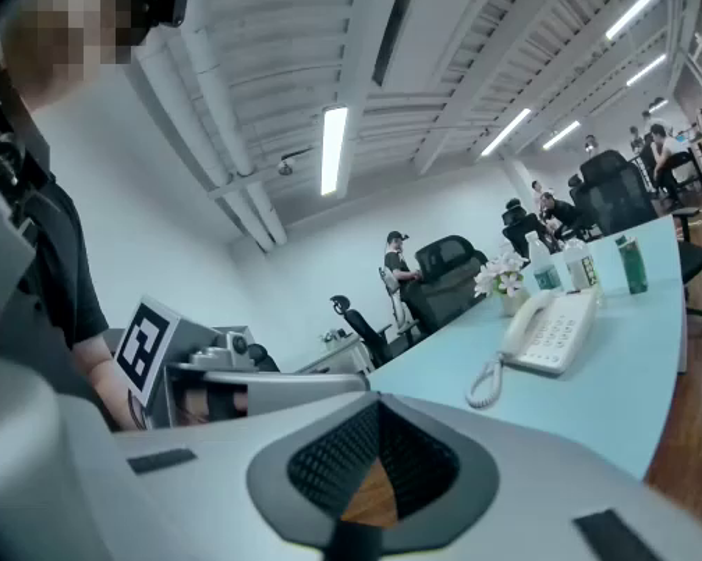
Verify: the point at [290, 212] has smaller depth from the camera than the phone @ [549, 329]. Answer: No
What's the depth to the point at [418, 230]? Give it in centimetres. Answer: Around 329.9 centimetres.
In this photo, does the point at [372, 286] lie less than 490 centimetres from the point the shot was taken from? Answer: Yes
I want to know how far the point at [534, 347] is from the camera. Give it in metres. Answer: Close to 0.314 metres.
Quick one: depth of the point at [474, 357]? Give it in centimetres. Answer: Roughly 48.3 centimetres.
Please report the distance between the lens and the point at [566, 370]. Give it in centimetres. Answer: About 23.5 centimetres from the camera.
